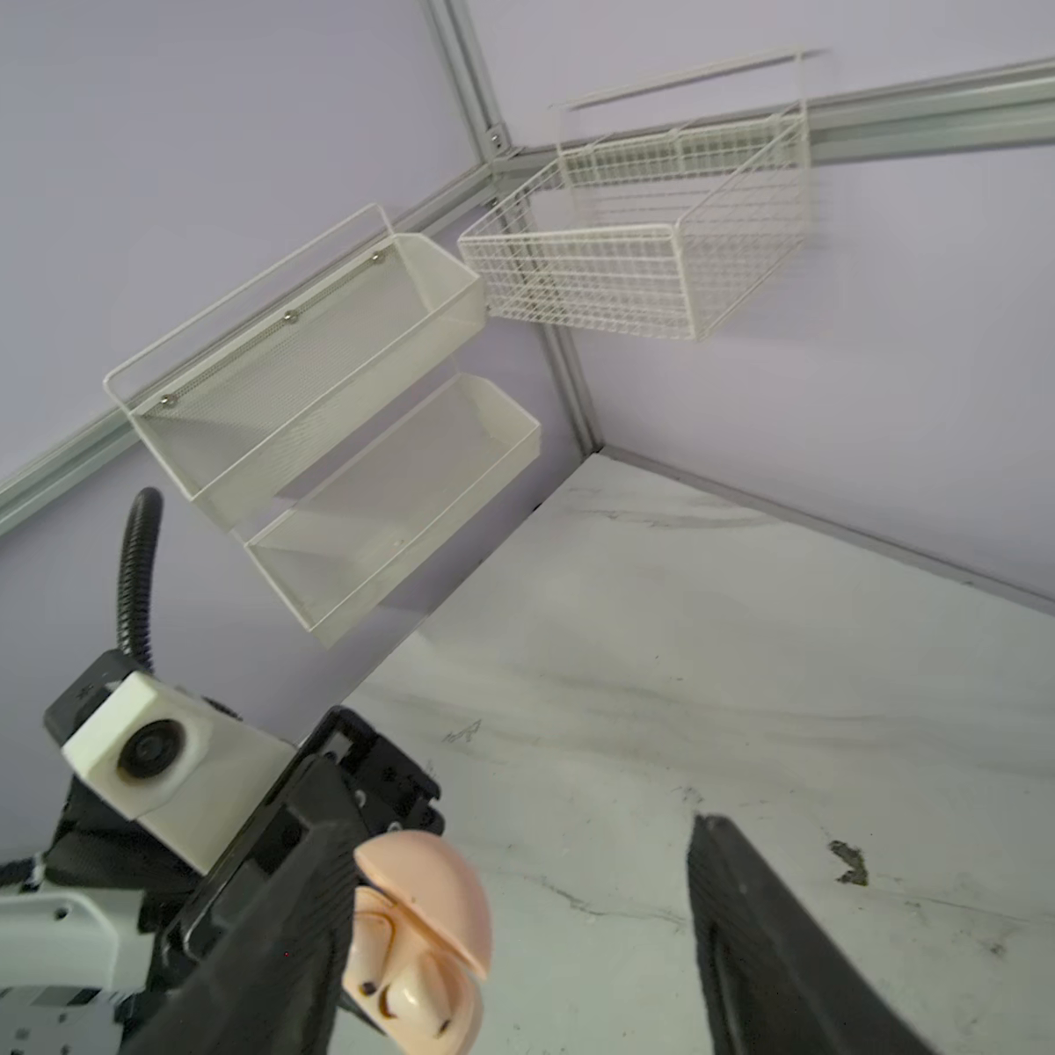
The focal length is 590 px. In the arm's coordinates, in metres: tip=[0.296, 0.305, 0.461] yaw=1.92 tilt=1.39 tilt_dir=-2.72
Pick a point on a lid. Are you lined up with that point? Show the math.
Lid: pixel (440, 894)
Where the gripper would land if it went straight down: below the picture
Gap right in the picture ~ -0.042 m
Gap up in the picture ~ 0.021 m
Picture right, in the arm's axes = (cos(yaw), sin(yaw)) = (cos(1.92), sin(1.92)) = (-0.342, 0.940)
Picture up, in the arm's axes = (-sin(yaw), cos(yaw)) = (-0.940, -0.342)
Move = gap right * picture right + gap up * picture up = -0.042 * (-0.342, 0.940) + 0.021 * (-0.940, -0.342) = (-0.005, -0.047) m
New position = tip + move = (0.296, 0.305) + (-0.005, -0.047) = (0.291, 0.258) m
Distance to move = sqrt((-0.005)**2 + (-0.047)**2) = 0.047 m
Lined up (within 0.02 m)? 0.047 >= 0.02, so no
